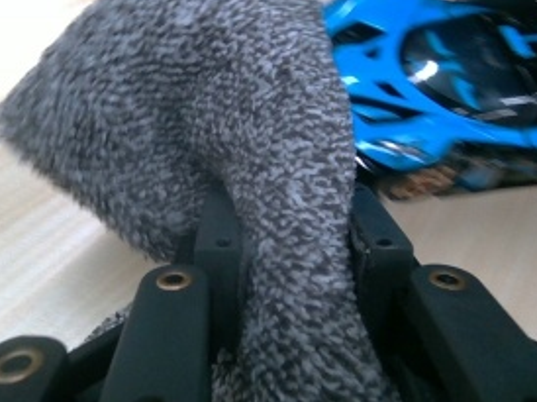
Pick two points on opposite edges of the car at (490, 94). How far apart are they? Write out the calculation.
True span ≈ 5.8 cm
Opposite edges: (490, 8), (490, 189)
Span in the image = 189 - 8 = 181 px
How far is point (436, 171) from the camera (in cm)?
11.3
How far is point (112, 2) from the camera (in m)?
0.096
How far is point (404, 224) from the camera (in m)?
0.209
